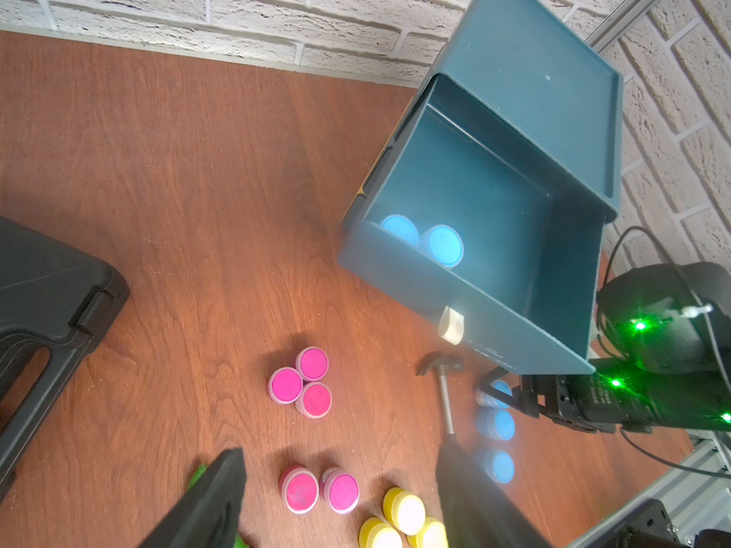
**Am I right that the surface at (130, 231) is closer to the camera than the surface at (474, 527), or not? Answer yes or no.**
no

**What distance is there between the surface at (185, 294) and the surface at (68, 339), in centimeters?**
The Euclidean distance from the surface at (185, 294) to the surface at (68, 339) measures 10.5cm.

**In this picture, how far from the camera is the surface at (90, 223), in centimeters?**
From the lens, the surface at (90, 223) is about 30.2cm away.

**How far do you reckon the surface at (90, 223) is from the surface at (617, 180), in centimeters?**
The distance separating the surface at (90, 223) and the surface at (617, 180) is roughly 50.2cm.

